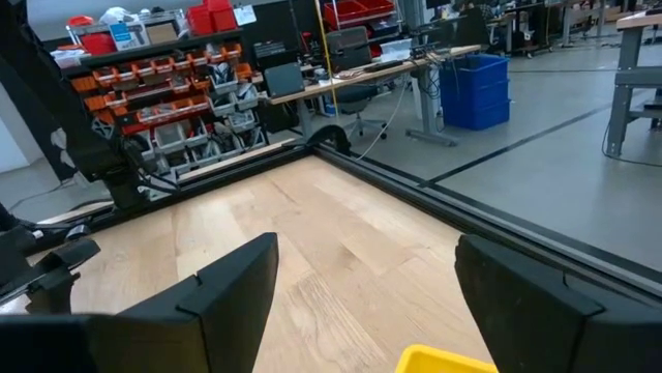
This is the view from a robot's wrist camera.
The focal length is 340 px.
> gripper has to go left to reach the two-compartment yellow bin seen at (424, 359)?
nope
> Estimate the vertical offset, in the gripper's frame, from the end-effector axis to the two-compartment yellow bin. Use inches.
3.7 down
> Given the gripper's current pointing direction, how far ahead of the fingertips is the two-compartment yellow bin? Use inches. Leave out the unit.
1.6
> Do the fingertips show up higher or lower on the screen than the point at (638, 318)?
higher
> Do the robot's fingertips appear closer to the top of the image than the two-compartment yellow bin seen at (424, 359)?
yep
